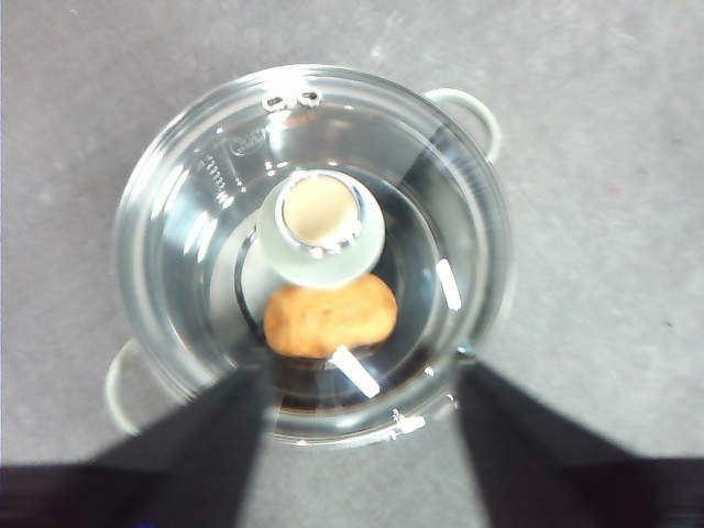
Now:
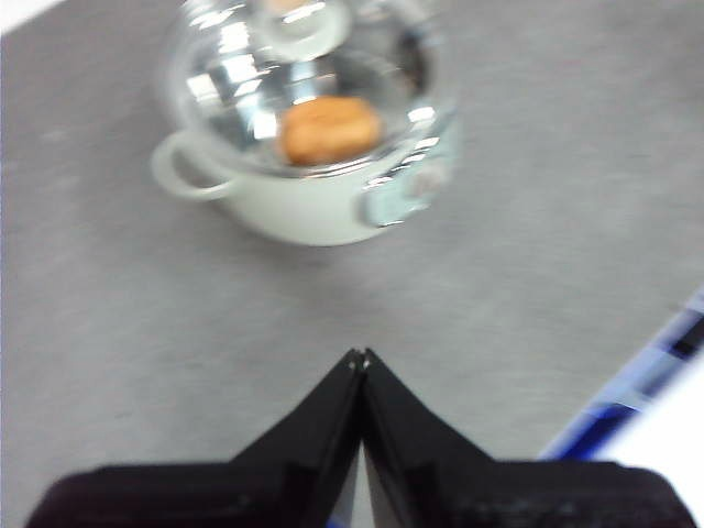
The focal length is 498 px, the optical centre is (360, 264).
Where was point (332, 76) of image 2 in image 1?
hidden
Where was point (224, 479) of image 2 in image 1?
on the gripper
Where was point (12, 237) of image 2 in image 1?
out of view
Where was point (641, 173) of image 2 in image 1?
[661, 342]
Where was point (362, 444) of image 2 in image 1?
on the gripper
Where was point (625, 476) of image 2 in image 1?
on the gripper
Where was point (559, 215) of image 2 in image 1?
[571, 390]
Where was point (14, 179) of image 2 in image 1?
out of view
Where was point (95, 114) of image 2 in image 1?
[4, 194]
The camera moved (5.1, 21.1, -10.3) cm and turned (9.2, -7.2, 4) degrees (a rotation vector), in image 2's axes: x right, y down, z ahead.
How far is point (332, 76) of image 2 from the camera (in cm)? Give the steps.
In image 1: hidden, so can't triangulate
Depth by eye ≈ 53.8 cm
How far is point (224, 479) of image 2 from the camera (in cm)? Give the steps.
In image 1: it moves with the camera, so can't triangulate
Depth by eye ≈ 5.5 cm
